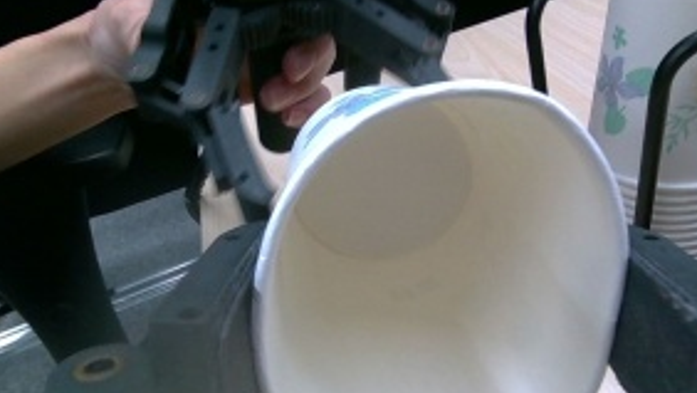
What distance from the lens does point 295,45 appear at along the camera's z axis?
250 mm

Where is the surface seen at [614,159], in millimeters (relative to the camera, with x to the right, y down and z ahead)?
(114, -16, 222)

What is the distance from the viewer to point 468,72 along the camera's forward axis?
1.516 ft

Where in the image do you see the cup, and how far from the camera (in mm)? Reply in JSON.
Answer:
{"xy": [436, 300], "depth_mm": 131}

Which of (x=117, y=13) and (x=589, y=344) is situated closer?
(x=589, y=344)

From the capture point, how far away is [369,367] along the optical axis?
10.5 cm

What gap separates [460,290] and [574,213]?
0.148ft

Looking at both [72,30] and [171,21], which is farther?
[72,30]

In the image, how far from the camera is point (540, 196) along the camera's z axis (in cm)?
10.1

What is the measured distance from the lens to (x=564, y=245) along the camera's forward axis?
95 millimetres

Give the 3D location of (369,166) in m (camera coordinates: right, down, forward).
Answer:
(0.006, -0.008, 0.140)

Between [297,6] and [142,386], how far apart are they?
0.18 metres

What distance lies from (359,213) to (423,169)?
22 mm

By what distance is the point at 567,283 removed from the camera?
0.09 metres

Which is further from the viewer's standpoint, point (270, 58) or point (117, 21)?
point (117, 21)

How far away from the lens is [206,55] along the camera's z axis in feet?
0.65

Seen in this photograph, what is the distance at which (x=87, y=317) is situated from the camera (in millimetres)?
467
